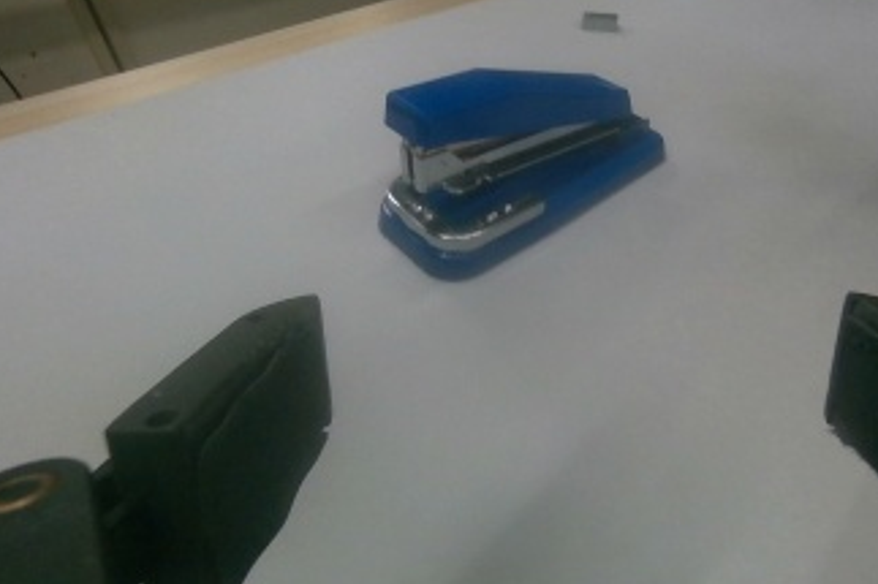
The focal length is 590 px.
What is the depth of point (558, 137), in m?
0.246
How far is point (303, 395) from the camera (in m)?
0.079
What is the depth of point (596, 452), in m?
0.171
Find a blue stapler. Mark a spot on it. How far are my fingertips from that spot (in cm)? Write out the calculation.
Where the fingertips would meet: at (567, 324), depth: about 11.4 cm
Blue stapler: at (525, 142), depth: about 23.6 cm
Forward = object depth - fingertip depth = 23.6 - 11.4 = 12.2 cm
Right of the fingertips: about -0.6 cm
Down from the fingertips: about -6.5 cm
Distance = sqrt(forward^2 + right^2 + down^2) = sqrt(12.2^2 + (-0.6)^2 + (-6.5)^2) = 13.8 cm
